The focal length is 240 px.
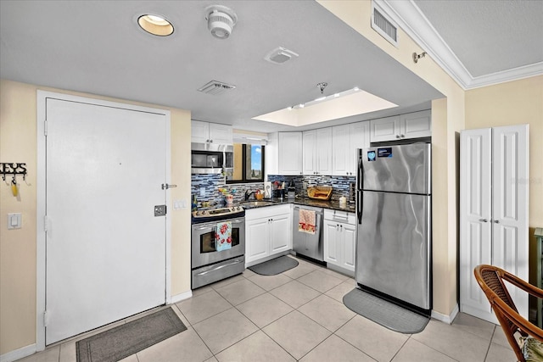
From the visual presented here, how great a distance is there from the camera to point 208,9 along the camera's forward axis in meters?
1.11

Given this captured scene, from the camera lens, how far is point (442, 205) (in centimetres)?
244

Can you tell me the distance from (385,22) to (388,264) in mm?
2416

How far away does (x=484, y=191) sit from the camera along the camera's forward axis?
2.42 meters

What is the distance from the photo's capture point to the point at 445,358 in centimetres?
193

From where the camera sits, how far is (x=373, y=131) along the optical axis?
11.4ft

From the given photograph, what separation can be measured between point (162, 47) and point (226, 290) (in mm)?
2730

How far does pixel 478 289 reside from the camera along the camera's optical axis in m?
2.46

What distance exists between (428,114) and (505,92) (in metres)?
0.68

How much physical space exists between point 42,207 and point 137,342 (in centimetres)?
144

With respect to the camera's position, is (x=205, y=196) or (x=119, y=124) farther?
(x=205, y=196)

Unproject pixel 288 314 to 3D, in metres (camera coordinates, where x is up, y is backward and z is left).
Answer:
(-1.41, -2.54, -0.18)

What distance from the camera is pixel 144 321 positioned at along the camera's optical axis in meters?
2.44

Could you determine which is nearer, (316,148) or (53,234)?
(53,234)

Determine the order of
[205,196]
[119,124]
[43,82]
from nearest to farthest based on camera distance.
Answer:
[43,82] → [119,124] → [205,196]

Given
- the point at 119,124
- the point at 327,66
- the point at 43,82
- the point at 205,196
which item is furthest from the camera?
the point at 205,196

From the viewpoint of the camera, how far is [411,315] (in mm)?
2521

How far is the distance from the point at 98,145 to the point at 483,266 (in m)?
3.31

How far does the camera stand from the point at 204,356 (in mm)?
1971

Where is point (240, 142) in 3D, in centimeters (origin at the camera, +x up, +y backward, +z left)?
(71, -435, 56)

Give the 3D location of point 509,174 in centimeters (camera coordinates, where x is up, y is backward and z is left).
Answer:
(7, -230, -228)

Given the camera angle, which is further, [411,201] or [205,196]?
[205,196]

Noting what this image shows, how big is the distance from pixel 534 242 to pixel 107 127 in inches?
172
